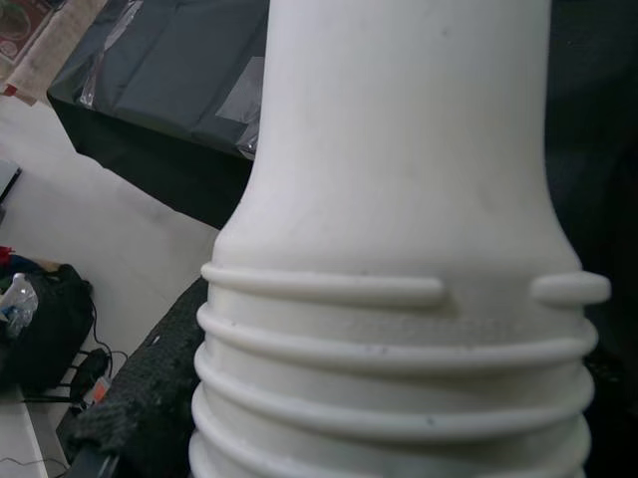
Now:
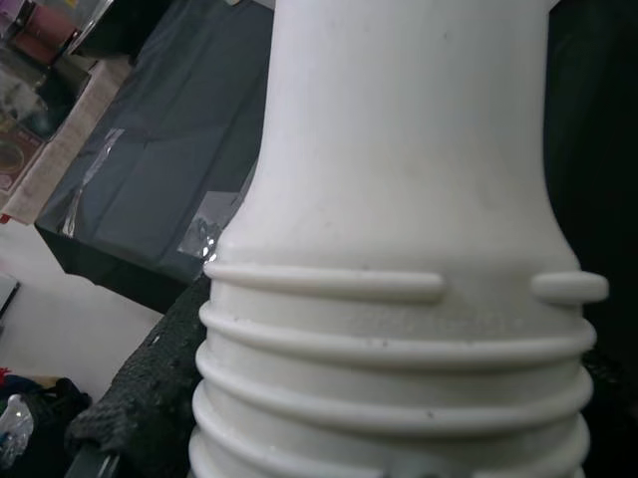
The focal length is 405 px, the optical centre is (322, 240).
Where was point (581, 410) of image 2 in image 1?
on the gripper
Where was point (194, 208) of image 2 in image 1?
[236, 75]
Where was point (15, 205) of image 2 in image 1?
[21, 77]
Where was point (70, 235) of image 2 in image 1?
[88, 104]
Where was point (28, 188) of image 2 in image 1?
[35, 60]
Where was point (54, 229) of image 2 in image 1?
[70, 98]
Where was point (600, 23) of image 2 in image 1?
out of view
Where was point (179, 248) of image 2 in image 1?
[218, 115]
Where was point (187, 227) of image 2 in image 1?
[227, 95]
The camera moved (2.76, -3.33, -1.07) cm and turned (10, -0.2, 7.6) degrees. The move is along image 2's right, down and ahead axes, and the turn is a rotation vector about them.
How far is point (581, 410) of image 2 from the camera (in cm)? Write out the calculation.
In image 1: it moves with the camera, so can't triangulate
Depth by eye ≈ 6.4 cm
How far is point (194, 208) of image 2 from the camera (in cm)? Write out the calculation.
In image 1: (236, 75)
Lens distortion: small
Corrected for the turn = (236, 75) rotated by (-10, 0.2, -7.6) degrees = (226, 164)
Disparity in y = 164 - 208 = -44 px
Pixels from centre = 164 - 240 = -76 px
Depth = (focal length × move down - pixels from centre × move ahead) / disparity = (405 × (-3.33) - (-76) × (-1.07)) / (-44) = (-1348.65 - 81.32) / (-44) = -1429.97 / (-44) = 32.5 cm
